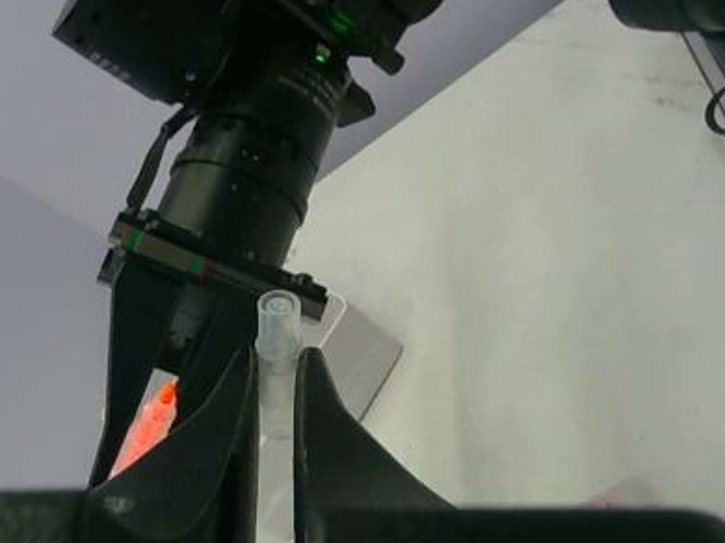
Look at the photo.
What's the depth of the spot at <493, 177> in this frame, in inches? 24.9
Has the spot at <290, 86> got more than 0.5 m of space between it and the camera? no
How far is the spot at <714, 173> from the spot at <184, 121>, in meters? 0.343
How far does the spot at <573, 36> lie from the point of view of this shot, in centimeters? 65.7
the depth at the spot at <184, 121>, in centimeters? 29.1
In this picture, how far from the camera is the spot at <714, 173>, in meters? 0.469
